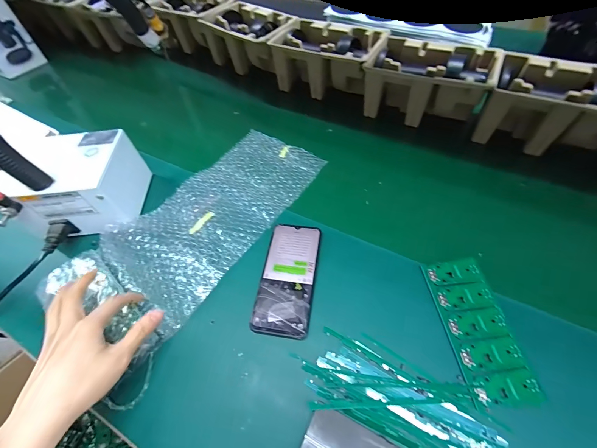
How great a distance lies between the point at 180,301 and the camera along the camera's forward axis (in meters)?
0.376

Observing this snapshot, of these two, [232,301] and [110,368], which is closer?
[110,368]

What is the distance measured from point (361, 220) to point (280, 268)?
359mm

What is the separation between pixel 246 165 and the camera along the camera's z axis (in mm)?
540

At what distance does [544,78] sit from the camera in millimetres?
506

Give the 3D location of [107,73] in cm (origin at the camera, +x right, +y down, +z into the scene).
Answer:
(-61.1, -47.9, 90.5)

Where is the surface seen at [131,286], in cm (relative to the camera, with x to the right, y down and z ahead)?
(-24.0, 9.0, 40.8)

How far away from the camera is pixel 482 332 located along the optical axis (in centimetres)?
33.6

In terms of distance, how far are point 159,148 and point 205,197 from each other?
737mm

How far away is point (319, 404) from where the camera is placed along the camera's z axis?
0.304m

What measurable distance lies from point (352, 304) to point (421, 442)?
0.156m

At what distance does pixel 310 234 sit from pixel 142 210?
0.294 meters

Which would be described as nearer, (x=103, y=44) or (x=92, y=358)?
(x=92, y=358)

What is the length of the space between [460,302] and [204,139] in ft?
3.375

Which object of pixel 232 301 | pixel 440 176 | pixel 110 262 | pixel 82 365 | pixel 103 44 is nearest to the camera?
pixel 82 365

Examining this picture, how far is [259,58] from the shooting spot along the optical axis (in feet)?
2.203

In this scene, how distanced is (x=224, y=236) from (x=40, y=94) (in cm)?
91.2

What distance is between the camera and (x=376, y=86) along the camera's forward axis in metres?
0.552

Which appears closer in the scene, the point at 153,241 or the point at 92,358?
the point at 92,358

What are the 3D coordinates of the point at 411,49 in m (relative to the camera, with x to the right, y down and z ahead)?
(0.226, -0.350, 0.568)

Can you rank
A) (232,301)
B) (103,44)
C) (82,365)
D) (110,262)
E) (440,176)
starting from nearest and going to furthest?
1. (82,365)
2. (232,301)
3. (110,262)
4. (440,176)
5. (103,44)

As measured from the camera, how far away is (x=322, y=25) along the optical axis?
645 millimetres

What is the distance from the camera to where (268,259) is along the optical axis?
16.00 inches
